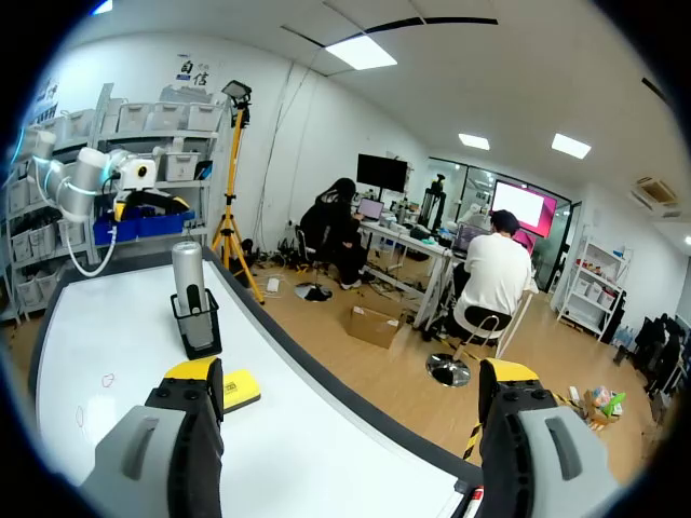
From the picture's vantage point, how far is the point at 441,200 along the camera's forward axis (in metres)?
4.080

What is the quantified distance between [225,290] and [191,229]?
152.5cm

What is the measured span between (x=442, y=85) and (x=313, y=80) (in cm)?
174.5

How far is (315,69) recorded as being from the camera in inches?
89.32

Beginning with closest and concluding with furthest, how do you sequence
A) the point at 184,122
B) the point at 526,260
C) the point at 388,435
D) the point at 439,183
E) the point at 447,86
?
the point at 388,435
the point at 526,260
the point at 184,122
the point at 447,86
the point at 439,183

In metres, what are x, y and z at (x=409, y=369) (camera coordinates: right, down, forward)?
(0.417, 0.749, 1.457)

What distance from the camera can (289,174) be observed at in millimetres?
2749

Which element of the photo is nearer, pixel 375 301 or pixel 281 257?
pixel 375 301

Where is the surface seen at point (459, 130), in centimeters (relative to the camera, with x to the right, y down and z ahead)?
(209.4, -258.8, 348.2)

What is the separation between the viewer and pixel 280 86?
2.096 meters

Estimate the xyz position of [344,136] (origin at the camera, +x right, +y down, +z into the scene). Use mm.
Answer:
(-95, -2013, 3198)

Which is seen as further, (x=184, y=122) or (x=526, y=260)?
(x=184, y=122)

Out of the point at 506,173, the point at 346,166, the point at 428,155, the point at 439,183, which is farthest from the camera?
the point at 428,155

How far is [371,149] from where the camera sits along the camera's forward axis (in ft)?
12.254

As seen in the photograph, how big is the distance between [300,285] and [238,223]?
1.085 m

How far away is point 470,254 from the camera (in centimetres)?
123.3

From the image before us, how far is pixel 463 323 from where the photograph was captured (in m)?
1.198

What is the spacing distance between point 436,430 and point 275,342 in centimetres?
115.7

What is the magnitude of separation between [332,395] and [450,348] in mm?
1768

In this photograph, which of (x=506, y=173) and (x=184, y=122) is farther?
(x=506, y=173)

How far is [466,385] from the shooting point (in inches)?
52.22

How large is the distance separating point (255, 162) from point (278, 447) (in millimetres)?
2755

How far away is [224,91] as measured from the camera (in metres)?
1.183
